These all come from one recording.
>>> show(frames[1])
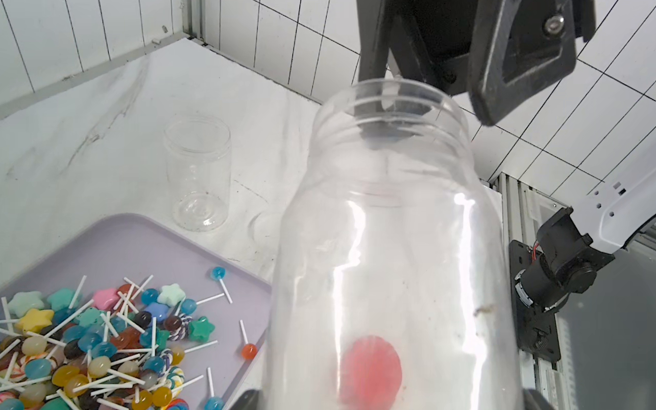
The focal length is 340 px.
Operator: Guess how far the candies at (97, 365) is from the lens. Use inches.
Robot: 12.0 in
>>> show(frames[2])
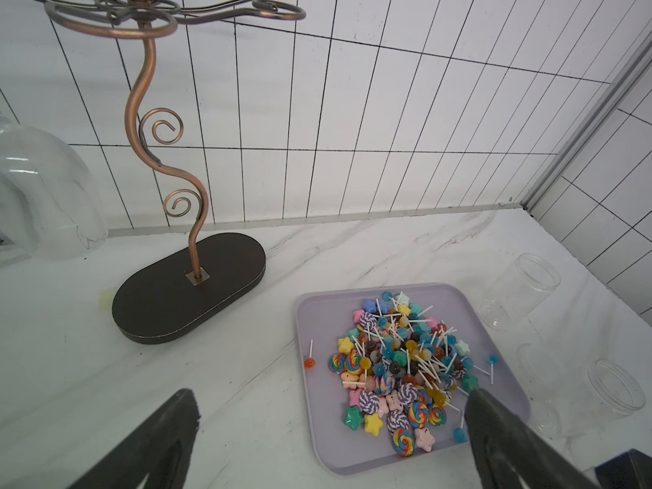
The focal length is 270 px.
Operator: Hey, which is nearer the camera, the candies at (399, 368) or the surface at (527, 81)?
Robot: the candies at (399, 368)
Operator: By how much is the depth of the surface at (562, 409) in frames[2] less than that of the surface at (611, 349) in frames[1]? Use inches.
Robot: 2.9 in
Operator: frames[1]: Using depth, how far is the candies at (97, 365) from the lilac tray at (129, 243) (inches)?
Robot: 5.6 in
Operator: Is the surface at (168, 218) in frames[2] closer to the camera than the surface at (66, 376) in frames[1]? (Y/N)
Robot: N
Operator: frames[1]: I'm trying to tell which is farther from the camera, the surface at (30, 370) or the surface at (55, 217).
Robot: the surface at (55, 217)
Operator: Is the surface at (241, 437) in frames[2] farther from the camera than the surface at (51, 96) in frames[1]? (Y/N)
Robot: N
